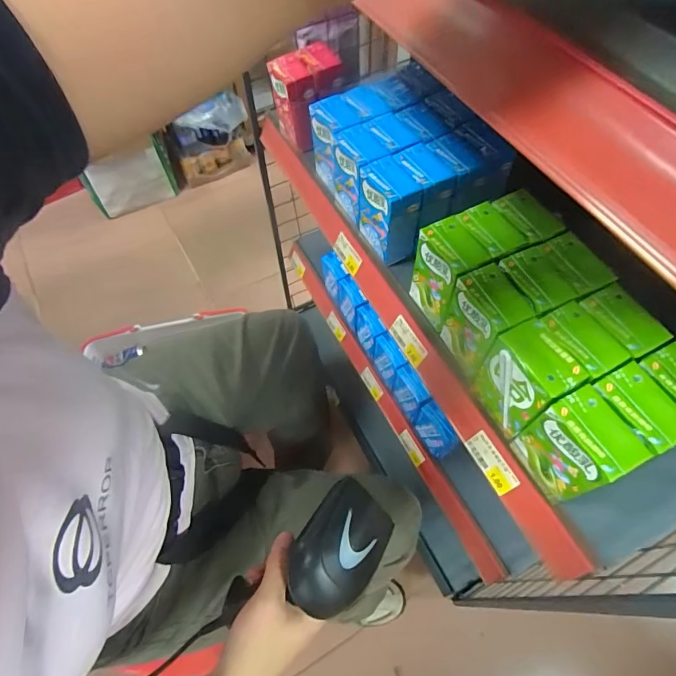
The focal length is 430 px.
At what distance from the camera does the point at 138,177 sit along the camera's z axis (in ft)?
5.038

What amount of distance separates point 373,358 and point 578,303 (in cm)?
42.8

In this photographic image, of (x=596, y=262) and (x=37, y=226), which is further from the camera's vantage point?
(x=37, y=226)

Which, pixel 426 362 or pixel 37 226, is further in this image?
pixel 37 226

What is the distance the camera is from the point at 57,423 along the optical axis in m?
0.247

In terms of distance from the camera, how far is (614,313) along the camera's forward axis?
0.369 metres

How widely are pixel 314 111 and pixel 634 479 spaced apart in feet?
1.720

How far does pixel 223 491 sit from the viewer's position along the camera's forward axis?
541 millimetres

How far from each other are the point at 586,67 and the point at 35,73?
0.207 meters

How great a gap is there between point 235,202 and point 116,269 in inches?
19.22

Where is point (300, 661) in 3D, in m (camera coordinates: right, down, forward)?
(-0.078, 0.677, 0.906)

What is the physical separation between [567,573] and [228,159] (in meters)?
1.652

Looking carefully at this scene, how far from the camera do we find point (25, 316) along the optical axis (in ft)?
0.757

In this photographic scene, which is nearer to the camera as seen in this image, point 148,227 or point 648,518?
point 648,518

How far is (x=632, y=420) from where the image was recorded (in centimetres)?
32.2

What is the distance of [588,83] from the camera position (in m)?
0.177

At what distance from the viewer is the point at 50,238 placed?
1.582 m

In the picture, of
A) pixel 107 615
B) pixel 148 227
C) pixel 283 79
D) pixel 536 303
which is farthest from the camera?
pixel 148 227

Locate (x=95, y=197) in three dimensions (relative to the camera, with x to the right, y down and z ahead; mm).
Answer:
(-846, -490, 1516)

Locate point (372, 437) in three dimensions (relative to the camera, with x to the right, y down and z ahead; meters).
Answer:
(0.080, 0.231, 1.003)

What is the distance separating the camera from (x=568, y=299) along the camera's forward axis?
0.379 meters

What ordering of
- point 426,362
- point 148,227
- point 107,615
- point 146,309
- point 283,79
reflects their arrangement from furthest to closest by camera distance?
1. point 148,227
2. point 146,309
3. point 283,79
4. point 426,362
5. point 107,615

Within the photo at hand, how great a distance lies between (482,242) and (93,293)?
1411mm
